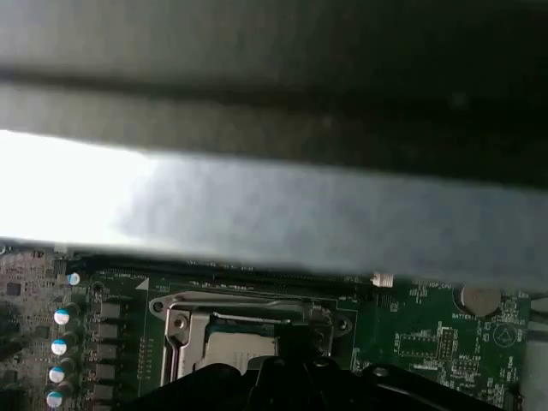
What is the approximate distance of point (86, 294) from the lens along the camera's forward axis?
0.175 metres

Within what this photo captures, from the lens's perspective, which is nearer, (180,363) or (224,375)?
(224,375)

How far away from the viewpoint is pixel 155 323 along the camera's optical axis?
175 millimetres

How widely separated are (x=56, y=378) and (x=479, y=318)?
22.0cm

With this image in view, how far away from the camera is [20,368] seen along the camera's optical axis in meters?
0.176

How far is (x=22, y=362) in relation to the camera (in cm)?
17.6

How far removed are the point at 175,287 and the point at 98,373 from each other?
0.058 m

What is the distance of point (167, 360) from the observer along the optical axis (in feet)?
0.564

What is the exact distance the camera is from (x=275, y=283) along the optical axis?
0.569 feet

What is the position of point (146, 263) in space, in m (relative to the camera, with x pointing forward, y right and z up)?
(0.169, -0.064, -0.027)

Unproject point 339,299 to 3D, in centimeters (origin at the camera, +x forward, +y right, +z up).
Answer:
(17.6, 3.4, -4.6)

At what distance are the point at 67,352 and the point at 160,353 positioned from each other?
47 mm

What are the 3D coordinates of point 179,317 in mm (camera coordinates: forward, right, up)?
(168, -47, -54)

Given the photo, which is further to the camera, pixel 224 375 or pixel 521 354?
pixel 521 354

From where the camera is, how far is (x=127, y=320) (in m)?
0.175

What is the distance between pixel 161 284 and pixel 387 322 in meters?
0.119

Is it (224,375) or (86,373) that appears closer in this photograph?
(224,375)

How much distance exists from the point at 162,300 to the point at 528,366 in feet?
0.686

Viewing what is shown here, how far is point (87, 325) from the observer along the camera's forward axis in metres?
0.175

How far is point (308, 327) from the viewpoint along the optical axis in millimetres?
171

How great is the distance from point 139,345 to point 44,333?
0.049m
